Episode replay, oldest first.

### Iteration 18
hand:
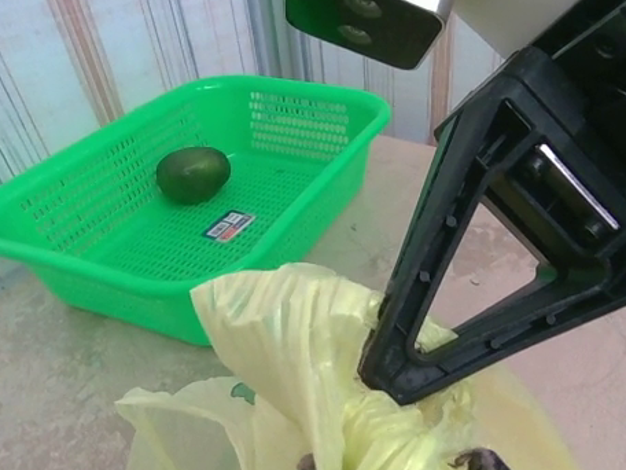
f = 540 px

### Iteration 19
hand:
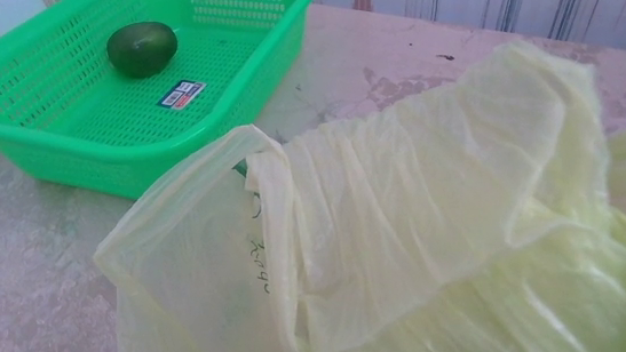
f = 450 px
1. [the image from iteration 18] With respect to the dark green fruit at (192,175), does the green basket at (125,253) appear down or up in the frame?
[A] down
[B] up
[A]
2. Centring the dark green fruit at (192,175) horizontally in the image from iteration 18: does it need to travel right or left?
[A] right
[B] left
[A]
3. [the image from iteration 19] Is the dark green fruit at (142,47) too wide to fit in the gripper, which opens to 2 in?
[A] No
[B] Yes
[B]
